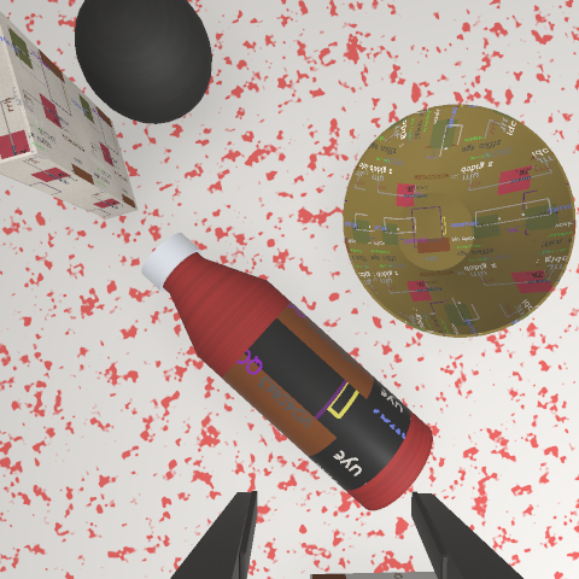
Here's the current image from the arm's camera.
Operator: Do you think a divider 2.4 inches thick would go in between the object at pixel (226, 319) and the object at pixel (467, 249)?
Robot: no
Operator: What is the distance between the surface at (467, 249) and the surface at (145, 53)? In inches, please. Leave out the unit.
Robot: 7.8
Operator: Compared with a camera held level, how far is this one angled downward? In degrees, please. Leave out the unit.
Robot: 89
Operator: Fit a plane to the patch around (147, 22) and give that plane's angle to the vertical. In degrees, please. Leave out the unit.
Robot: 68
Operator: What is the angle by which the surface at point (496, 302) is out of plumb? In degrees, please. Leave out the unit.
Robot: 43
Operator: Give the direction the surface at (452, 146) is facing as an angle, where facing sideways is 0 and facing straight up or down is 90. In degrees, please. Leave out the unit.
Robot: 45
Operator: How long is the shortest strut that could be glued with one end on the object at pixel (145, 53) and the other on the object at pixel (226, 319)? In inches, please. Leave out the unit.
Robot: 2.4
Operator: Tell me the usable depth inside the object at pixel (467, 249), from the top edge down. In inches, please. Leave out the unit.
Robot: 1.4
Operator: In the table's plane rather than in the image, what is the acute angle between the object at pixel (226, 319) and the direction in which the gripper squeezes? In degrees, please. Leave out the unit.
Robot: 42
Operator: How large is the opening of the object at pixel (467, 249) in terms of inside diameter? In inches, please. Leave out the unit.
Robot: 4.6
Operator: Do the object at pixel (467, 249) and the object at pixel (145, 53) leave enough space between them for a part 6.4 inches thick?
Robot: no
